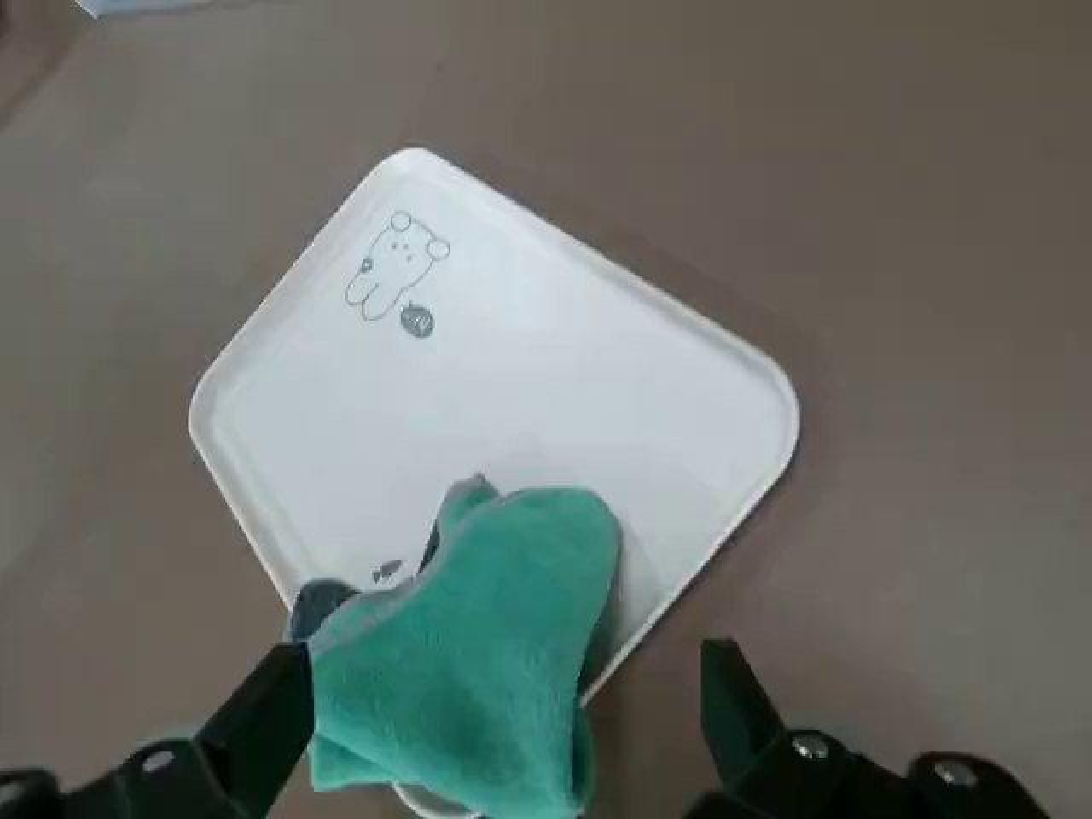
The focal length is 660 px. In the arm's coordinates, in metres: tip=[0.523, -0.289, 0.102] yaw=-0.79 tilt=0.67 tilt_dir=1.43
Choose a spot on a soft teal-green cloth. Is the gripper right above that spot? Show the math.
Soft teal-green cloth: at (449, 674)
Spot straight below the gripper: (644, 659)
Error right in the image: about -0.039 m
Error up in the image: about -0.007 m
Image right, in the arm's axes = (cos(yaw), sin(yaw)) = (cos(-0.79), sin(-0.79)) = (0.704, -0.710)
Image up, in the arm's axes = (-sin(yaw), cos(yaw)) = (0.710, 0.704)
Move = error right * image right + error up * image up = -0.039 * (0.704, -0.710) + (-0.007) * (0.710, 0.704) = (-0.032, 0.023) m
Goal = tip + move = (0.523, -0.289) + (-0.032, 0.023) = (0.491, -0.266) m
Length of the move = sqrt((-0.032)^2 + 0.023^2) = 0.039 m
Lined up (within 0.02 m)? 0.039 >= 0.02, so no
